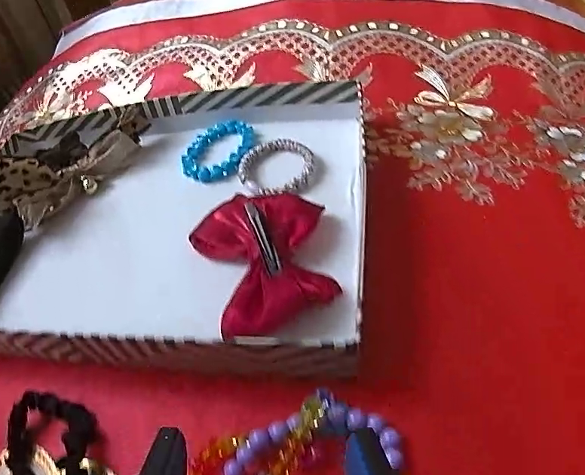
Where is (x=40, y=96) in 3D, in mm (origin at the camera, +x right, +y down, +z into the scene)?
(-306, -190, 504)

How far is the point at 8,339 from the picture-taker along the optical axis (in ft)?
0.75

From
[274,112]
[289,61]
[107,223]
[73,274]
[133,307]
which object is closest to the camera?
[133,307]

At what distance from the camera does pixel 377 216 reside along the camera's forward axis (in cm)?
29.3

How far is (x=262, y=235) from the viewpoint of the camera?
257 mm

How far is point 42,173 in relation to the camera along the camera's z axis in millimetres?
331

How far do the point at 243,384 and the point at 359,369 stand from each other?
5.9cm

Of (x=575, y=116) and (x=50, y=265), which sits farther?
(x=575, y=116)

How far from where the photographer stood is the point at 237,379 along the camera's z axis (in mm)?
226

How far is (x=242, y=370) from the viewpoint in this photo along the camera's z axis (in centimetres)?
21.7

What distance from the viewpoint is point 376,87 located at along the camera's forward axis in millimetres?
397

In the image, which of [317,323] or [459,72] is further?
[459,72]

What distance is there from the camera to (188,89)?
43.6 centimetres

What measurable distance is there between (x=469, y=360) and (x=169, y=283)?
17.8cm

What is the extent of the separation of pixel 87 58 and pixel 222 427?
479 mm

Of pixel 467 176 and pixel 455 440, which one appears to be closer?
pixel 455 440

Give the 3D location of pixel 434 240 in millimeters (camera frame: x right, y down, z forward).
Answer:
(86, 0, 273)

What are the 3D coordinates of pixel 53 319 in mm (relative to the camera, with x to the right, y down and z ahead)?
(-156, 49, 272)

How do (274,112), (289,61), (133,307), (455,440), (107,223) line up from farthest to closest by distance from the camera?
1. (289,61)
2. (274,112)
3. (107,223)
4. (133,307)
5. (455,440)

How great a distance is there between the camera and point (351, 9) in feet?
1.41

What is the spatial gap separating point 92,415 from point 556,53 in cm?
48.7

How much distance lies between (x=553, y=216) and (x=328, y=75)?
232 millimetres

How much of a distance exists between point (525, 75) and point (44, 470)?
1.568ft
